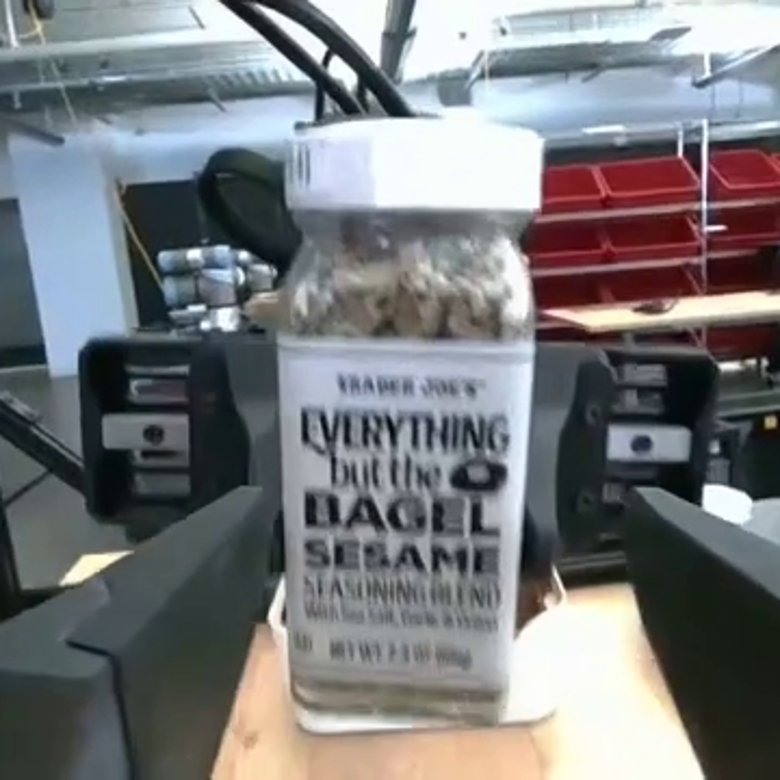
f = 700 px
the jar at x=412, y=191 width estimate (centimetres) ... 4.0
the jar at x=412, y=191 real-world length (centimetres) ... 10.1
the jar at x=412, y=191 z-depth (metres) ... 0.104
